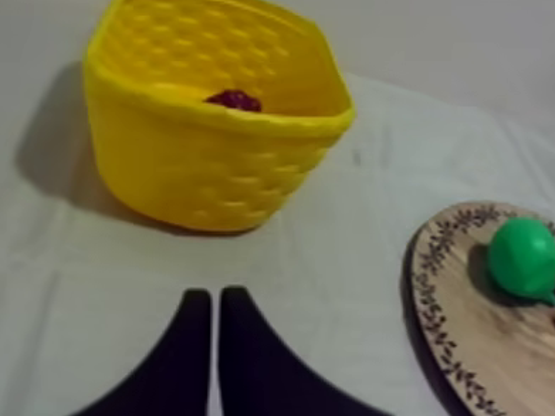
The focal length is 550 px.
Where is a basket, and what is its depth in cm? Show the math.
Position in the image: (207, 152)
Edge pixels: (84, 72), (331, 146)
Span in pixels = sqrt((331 - 84)**2 + (146 - 72)**2) = 258 px
Real span ~ 17.0 cm
Distance = focal length * real span / span in pixels = 550 * 17.0 / 258 = 36.2 cm
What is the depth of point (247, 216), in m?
0.400
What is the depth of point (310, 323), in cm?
36.8
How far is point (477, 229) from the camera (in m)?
0.481
